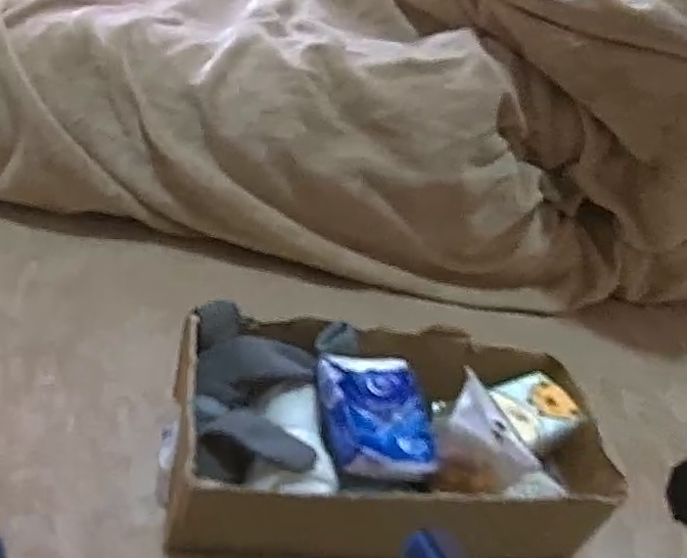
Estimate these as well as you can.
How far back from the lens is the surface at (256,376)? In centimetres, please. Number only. 33
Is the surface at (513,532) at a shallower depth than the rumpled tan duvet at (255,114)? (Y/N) Y.
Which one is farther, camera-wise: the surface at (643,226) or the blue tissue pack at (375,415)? surface at (643,226)
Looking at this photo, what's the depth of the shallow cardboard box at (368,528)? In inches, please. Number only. 12
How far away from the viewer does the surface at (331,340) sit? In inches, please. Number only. 14
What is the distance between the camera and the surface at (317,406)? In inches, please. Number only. 13
